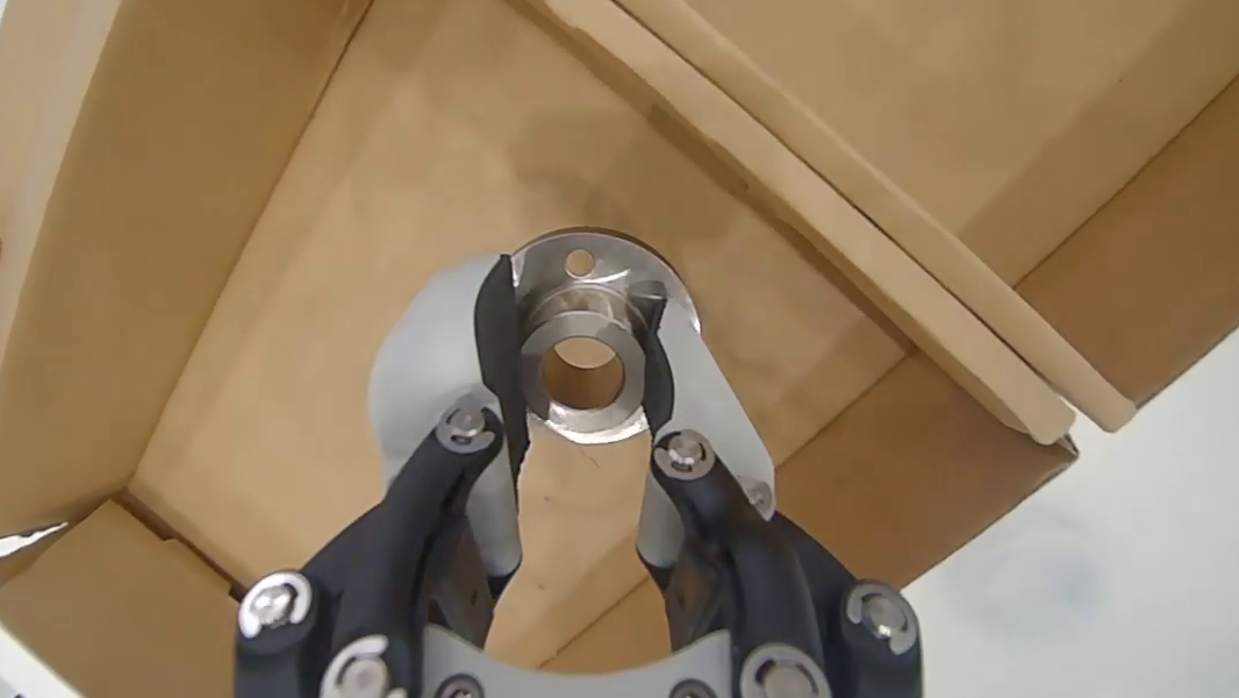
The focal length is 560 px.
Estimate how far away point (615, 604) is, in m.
0.221
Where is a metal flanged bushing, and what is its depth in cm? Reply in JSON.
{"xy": [591, 293], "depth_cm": 12.5}
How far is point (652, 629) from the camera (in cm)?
19.1
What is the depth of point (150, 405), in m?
0.234
